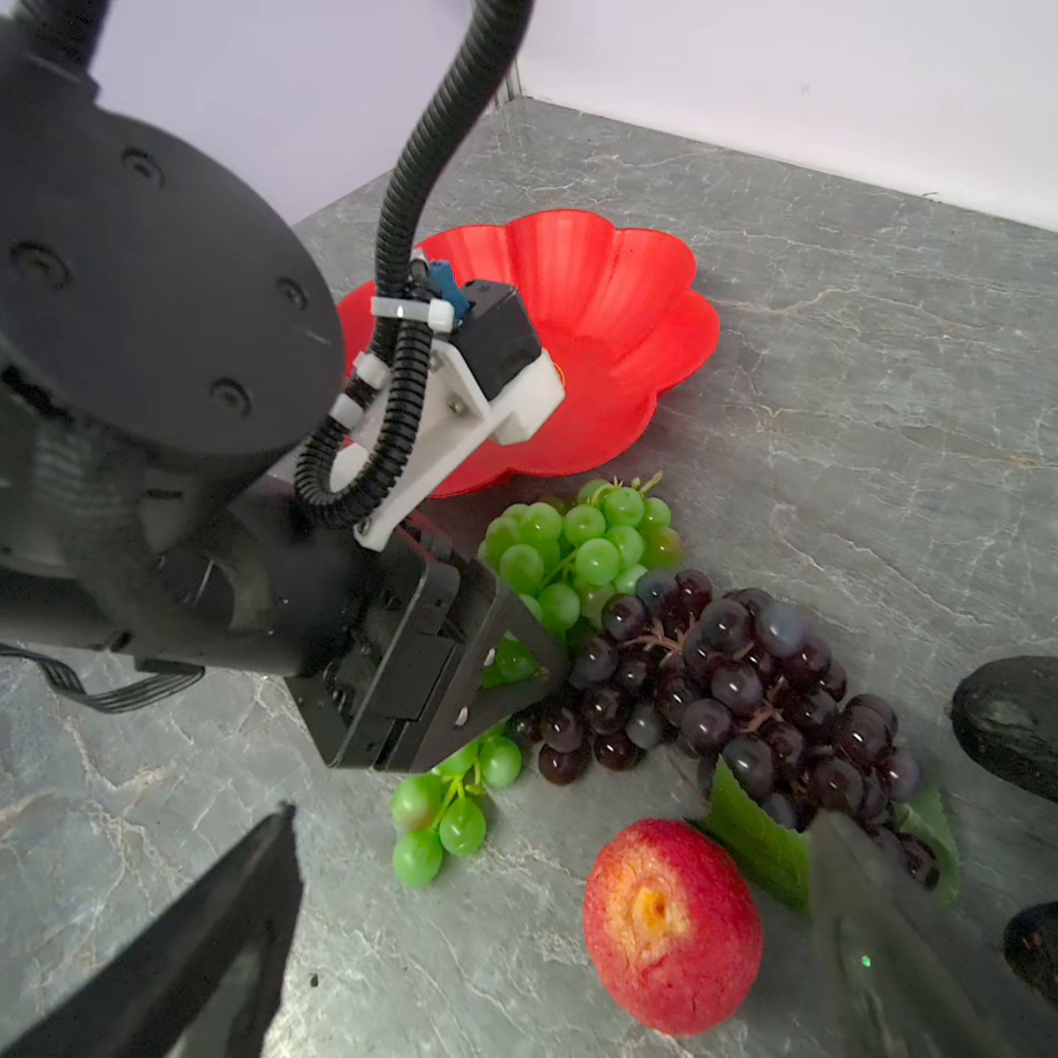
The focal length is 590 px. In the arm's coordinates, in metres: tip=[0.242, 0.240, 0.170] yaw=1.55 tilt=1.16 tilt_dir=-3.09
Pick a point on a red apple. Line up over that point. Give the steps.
Red apple: at (671, 924)
Going straight down, the gripper lands at: (606, 935)
Offset right in the picture ≈ 0.020 m
Offset up in the picture ≈ 0.001 m
Picture right, in the arm's axes = (cos(yaw), sin(yaw)) = (cos(1.55), sin(1.55)) = (0.021, 1.000)
Picture up, in the arm's axes = (-sin(yaw), cos(yaw)) = (-1.000, 0.021)
Move = offset right · picture right + offset up · picture up = 0.020 · (0.021, 1.000) + 0.001 · (-1.000, 0.021) = (-0.001, 0.020) m
Goal = tip + move = (0.242, 0.240) + (-0.001, 0.020) = (0.241, 0.260) m
Distance to move = √((-0.001)² + 0.020²) = 0.02002 m
Already lined up (within 0.02 m)? 0.02002 ≥ 0.02, so no
